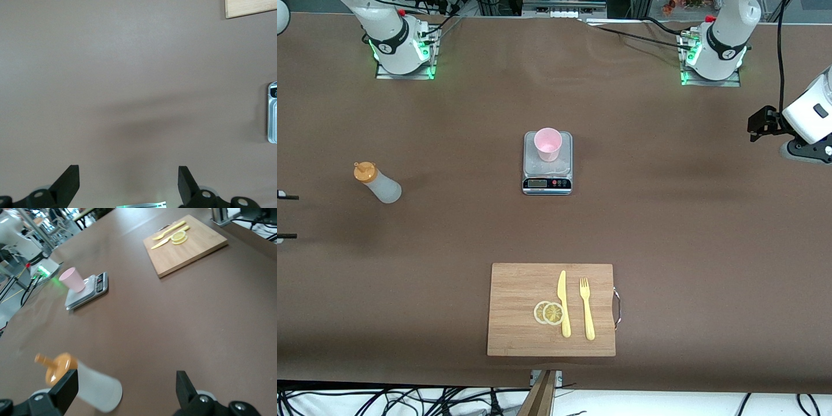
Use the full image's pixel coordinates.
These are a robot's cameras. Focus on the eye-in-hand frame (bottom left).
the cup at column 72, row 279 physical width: 69 millimetres
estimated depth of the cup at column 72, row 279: 660 millimetres
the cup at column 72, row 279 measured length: 99 millimetres
